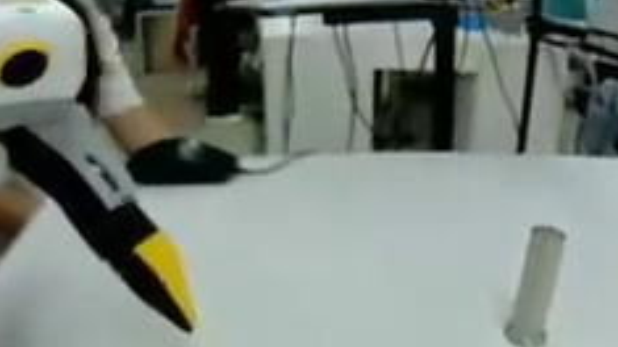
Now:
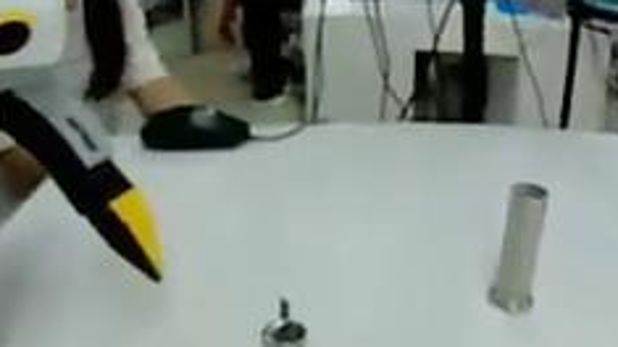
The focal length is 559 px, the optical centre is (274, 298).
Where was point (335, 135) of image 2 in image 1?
[326, 166]
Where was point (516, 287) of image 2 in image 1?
[532, 324]
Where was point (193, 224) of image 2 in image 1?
[201, 266]
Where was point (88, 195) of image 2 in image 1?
[109, 239]
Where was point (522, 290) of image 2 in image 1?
[537, 327]
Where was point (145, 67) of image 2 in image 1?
[121, 94]
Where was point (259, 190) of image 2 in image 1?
[261, 227]
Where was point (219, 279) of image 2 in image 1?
[241, 325]
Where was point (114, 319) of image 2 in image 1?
out of view
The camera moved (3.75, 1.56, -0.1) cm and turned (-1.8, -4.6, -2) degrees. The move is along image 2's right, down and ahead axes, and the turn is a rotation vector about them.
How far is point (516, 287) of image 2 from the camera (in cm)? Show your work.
In image 1: (532, 324)
Lens distortion: too large to triangulate
Depth ≈ 26.9 cm
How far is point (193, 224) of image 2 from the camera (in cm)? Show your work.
In image 1: (201, 266)
Lens distortion: small
Without the rotation = (201, 266) rotated by (1.8, 4.6, 2) degrees = (248, 247)
Parallax in x = 248 - 193 = 55 px
Pixels from centre = 248 - 274 = -26 px
Depth = (focal length * move right - pixels from centre * move ahead) / parallax = (559 * 3.75 - (-26) * (-0.1)) / 55 = (2096.25 - 2.6) / 55 = 2093.65 / 55 = 38.1 cm
